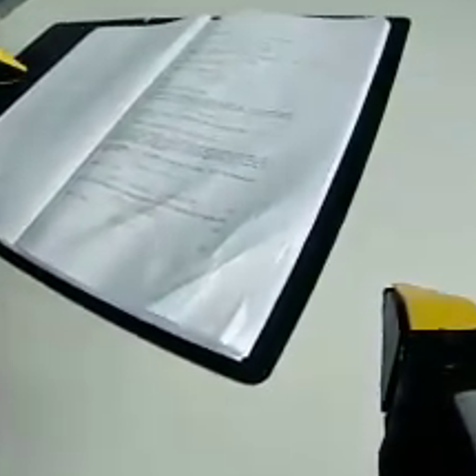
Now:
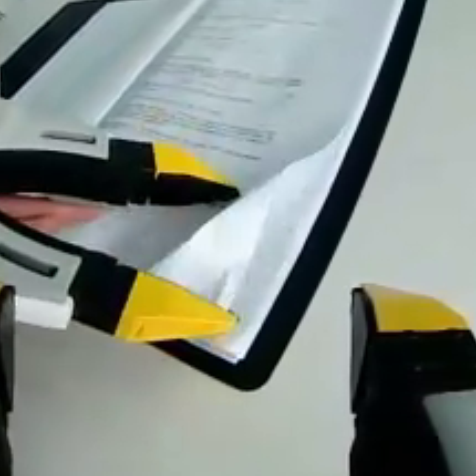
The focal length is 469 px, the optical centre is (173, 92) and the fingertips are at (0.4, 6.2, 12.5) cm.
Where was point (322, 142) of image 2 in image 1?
[311, 170]
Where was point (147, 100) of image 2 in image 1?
[145, 125]
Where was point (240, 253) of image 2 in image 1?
[237, 266]
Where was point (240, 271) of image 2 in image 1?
[238, 282]
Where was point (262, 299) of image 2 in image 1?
[261, 305]
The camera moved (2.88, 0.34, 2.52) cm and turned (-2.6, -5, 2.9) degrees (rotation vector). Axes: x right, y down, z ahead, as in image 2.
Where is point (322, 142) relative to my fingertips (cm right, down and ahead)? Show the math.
Same point in image 1: (311, 170)
Lens distortion: small
Without the rotation = (311, 170) rotated by (2.6, 5, -2.9) degrees = (359, 142)
Disparity in x = 359 - 322 = 37 px
Pixels from centre = 359 - 173 = 186 px
Depth = (focal length · move right - pixels from centre · move ahead) / disparity = (469 · 2.88 - 186 · 2.52) / 37 = (1350.72 - 468.72) / 37 = 882 / 37 = 23.8 cm
Right of the camera ≈ 7.9 cm
Down from the camera ≈ 2.7 cm
Offset = (right, down, depth) - fingertips = (7.9, 2.7, 23.8) - (0.4, 6.2, 12.5) = (7.5, -3.5, 11.3) cm
Would closing now pinch that exact spot? no
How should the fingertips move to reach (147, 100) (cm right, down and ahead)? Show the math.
Same point in image 1: (145, 125)
Lens distortion: small
Without the rotation = (145, 125) rotated by (2.6, 5, -2.9) degrees = (187, 104)
Disparity in x = 187 - 147 = 40 px
Pixels from centre = 187 - 173 = 14 px
Depth = (focal length · move right - pixels from centre · move ahead) / disparity = (469 · 2.88 - 14 · 2.52) / 40 = (1350.72 - 35.28) / 40 = 1315.44 / 40 = 32.9 cm
Right of the camera = (x - centre x) · depth / focal length = (147 - 173) · 32.9 / 469 = -1.8 cm
Down from the camera = (y - centre y) · depth / focal length = (100 - 92) · 32.9 / 469 = 0.6 cm
Offset = (right, down, depth) - fingertips = (-1.8, 0.6, 32.9) - (0.4, 6.2, 12.5) = (-2.2, -5.6, 20.4) cm
Would closing now pinch that exact spot? no
